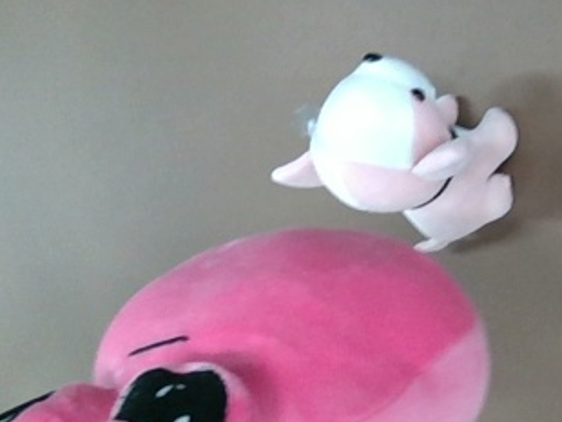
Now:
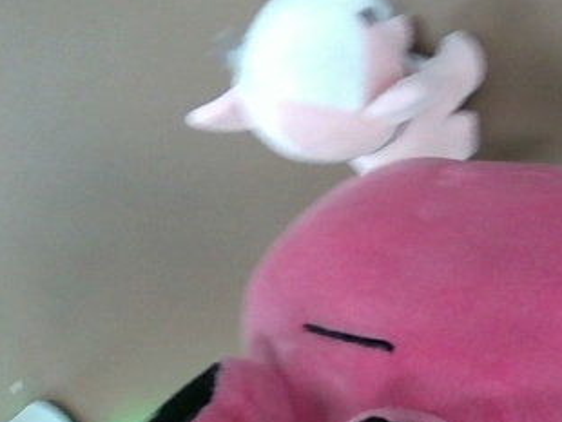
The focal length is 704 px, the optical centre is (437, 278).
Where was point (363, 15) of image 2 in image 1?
[415, 93]
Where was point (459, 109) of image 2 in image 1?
[495, 172]
